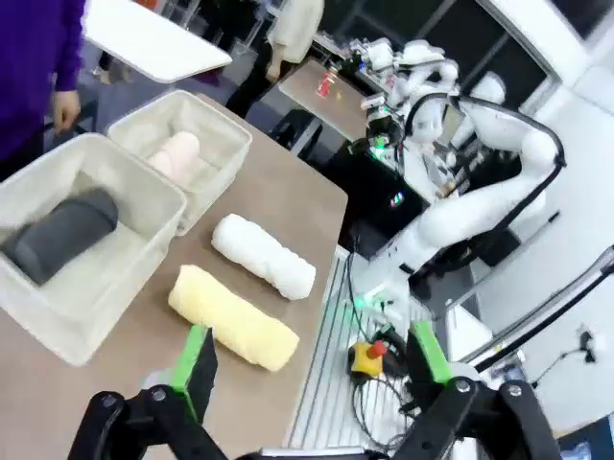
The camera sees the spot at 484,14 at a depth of 3140 millimetres.
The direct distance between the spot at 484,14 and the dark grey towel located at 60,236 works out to 4516 millimetres.
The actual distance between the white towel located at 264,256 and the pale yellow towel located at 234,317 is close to 158 millimetres.
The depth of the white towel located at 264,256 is 638 millimetres.
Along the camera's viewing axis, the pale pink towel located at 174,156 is 647 millimetres out.
